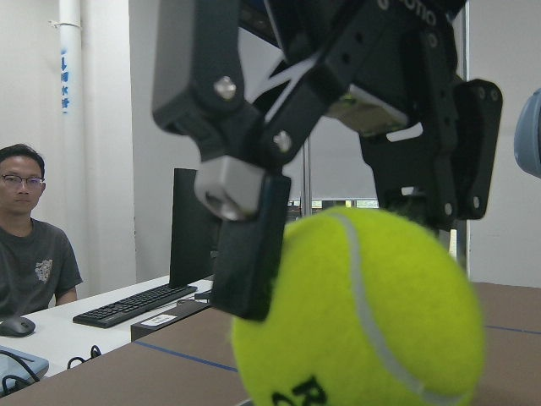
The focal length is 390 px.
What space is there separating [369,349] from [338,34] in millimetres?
84

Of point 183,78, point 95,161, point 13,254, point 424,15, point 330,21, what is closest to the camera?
point 183,78

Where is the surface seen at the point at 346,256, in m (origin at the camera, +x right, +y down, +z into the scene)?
(0.019, 0.013, 0.097)

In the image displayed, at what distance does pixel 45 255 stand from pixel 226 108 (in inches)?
68.46

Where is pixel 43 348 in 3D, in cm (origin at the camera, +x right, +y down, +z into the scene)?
(-56.6, 36.0, 97.5)

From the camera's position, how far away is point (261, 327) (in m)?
0.099

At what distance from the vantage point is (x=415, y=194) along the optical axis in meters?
0.149

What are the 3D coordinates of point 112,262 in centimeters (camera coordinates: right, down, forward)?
(-95.7, 35.0, 237.0)

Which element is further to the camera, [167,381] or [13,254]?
[13,254]

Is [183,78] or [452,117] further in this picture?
[452,117]

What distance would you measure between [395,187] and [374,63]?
1.95 inches

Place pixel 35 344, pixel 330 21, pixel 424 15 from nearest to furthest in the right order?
pixel 330 21 < pixel 424 15 < pixel 35 344

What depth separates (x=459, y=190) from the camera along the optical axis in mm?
152

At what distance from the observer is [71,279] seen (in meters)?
1.663

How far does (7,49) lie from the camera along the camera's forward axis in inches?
88.71

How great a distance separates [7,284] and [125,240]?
35.58 inches

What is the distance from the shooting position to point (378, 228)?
104 mm

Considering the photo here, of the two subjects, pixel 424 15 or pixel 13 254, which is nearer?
pixel 424 15

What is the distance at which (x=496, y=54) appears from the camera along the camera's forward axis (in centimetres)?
212.9

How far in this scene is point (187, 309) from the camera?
1.076 metres

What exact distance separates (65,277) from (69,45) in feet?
4.832

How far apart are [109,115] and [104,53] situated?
0.372 meters

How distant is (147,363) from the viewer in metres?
0.666
